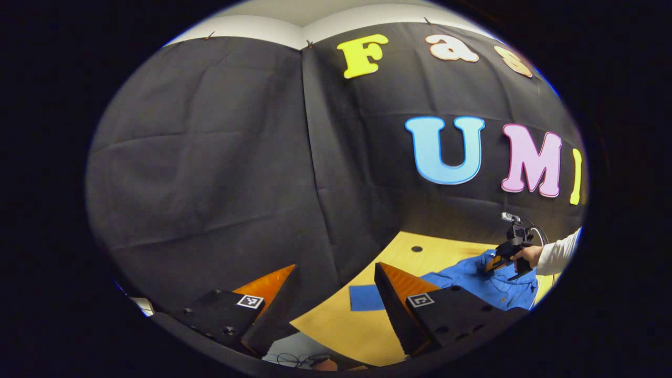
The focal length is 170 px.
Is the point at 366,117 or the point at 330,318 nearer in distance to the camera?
the point at 330,318

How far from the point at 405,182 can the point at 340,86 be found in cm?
64.5

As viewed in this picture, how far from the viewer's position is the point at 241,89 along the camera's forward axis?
477 mm

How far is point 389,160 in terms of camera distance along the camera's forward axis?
2.441 feet

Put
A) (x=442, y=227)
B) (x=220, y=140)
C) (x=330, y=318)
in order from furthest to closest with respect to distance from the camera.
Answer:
1. (x=442, y=227)
2. (x=220, y=140)
3. (x=330, y=318)

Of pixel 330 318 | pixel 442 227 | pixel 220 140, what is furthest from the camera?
pixel 442 227

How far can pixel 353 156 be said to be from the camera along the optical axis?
0.834 m

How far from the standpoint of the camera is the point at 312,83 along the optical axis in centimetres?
70.9

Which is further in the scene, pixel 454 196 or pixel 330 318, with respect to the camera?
pixel 454 196

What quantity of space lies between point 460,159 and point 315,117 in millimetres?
700

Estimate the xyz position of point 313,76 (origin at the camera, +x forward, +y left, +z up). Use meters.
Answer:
(0.700, 0.121, 0.713)

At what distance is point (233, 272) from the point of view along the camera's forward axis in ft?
1.697

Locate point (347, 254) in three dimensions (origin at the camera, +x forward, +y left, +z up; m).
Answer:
(0.989, -0.074, -0.439)

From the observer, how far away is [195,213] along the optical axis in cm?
42.4

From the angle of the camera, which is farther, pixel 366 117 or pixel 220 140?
pixel 366 117

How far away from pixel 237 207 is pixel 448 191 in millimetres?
865

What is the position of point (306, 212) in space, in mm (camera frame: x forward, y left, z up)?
(800, 142, -111)

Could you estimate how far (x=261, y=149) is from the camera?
0.601 m

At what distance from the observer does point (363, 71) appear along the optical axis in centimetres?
59.5

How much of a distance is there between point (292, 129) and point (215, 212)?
513 millimetres

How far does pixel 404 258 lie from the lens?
63.0 cm

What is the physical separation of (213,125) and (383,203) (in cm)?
88.2

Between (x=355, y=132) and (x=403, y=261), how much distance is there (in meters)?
0.709
